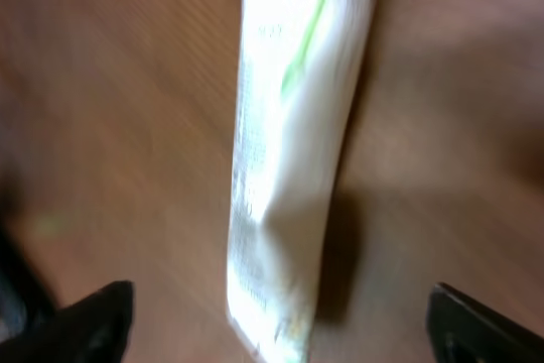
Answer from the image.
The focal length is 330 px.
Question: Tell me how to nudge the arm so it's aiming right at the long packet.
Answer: 8 mm right / 10 mm up

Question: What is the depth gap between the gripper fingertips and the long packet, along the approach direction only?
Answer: ~64 mm

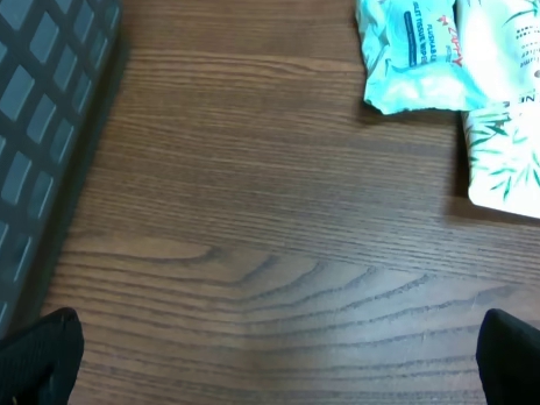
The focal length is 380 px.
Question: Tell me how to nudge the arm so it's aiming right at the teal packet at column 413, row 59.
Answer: 94 mm right / 43 mm up

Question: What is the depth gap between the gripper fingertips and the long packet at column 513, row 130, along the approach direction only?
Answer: ~147 mm

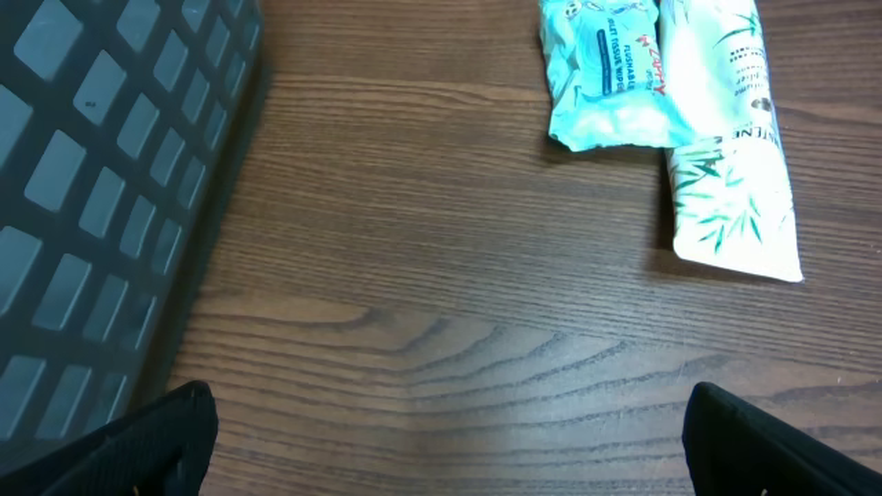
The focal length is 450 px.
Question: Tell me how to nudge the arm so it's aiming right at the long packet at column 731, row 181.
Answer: 146 mm right / 5 mm up

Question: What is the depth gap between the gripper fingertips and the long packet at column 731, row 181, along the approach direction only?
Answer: ~146 mm

